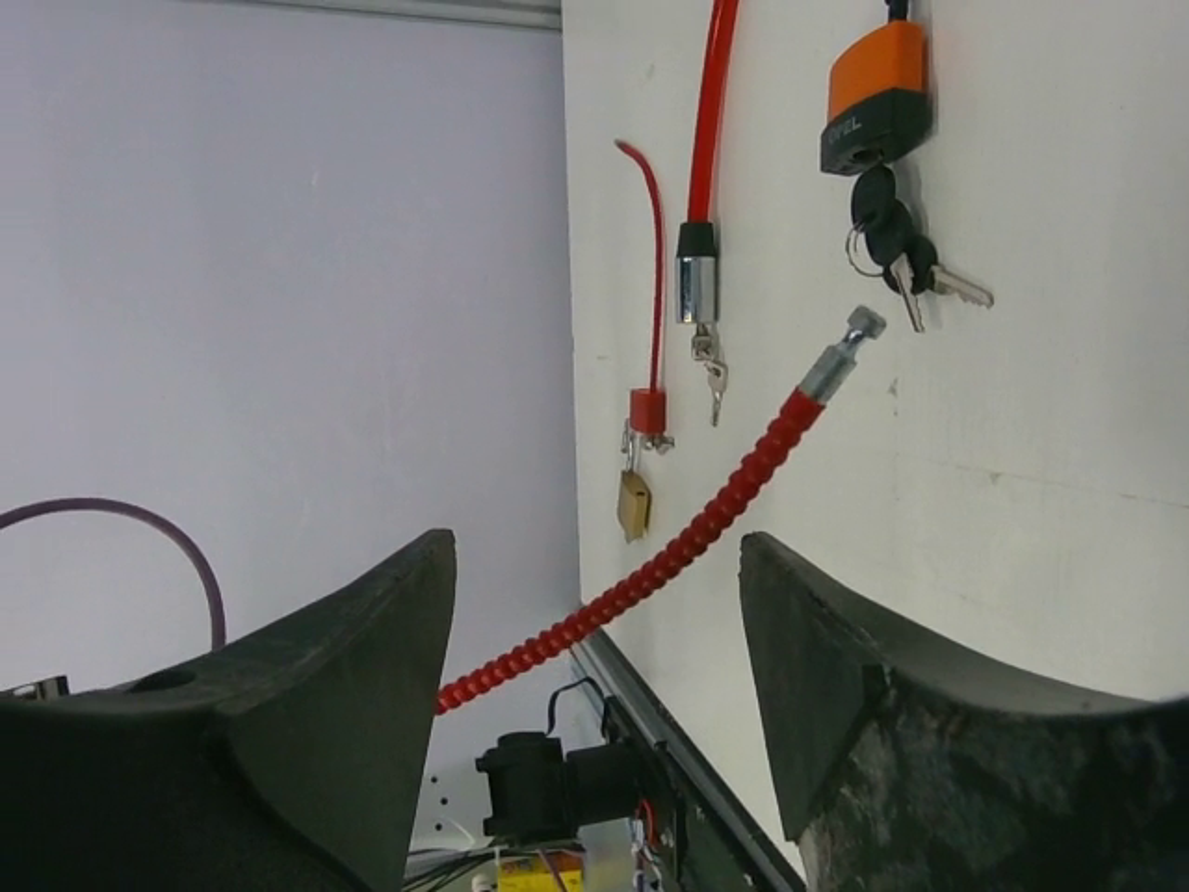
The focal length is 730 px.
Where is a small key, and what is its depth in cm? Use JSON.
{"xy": [716, 370], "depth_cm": 44.8}
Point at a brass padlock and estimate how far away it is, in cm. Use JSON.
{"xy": [634, 491], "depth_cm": 59.1}
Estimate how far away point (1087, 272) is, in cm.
20.7
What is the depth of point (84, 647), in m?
0.789
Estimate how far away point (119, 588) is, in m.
0.791
